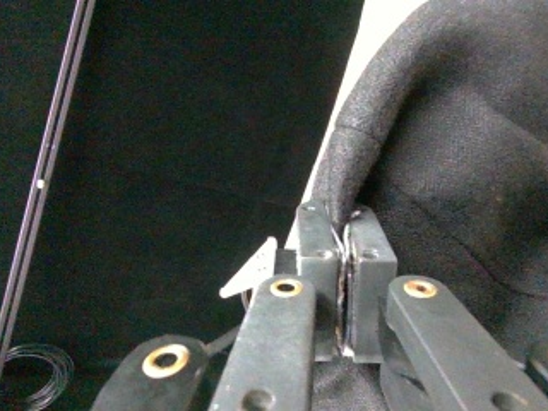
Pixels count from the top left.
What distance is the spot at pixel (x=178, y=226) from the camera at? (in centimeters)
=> ~130.4cm
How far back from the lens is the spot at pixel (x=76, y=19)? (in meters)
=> ~0.968m
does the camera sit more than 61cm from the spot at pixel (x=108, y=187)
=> yes
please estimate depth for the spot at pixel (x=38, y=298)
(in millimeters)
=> ~1223mm
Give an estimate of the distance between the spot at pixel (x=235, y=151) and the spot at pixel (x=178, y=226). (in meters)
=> ~0.324m
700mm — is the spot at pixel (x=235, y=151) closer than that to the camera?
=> no
